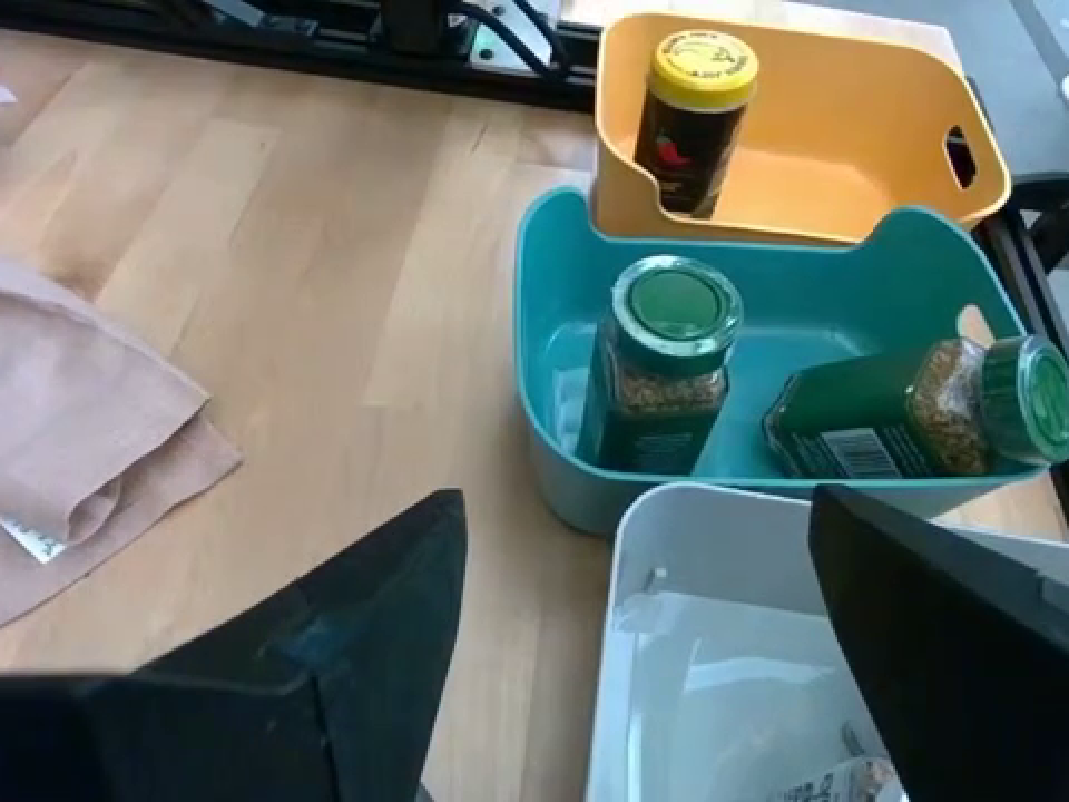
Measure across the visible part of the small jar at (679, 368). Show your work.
Real size ≈ 4.8 cm
Edges: (593, 354), (727, 376)
Apparent size = √((727 - 593)² + (376 - 354)²) = 136 px
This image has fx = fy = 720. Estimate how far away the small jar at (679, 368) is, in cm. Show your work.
Distance from the camera = focal length × real size / apparent size = 720 × 4.8 / 136 = 25.4 cm
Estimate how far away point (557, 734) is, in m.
0.264
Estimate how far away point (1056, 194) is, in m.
0.478
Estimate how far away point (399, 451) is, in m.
0.324
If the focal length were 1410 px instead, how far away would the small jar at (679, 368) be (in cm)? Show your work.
Distance from the camera = focal length × real size / apparent size = 1410 × 4.8 / 136 = 49.8 cm
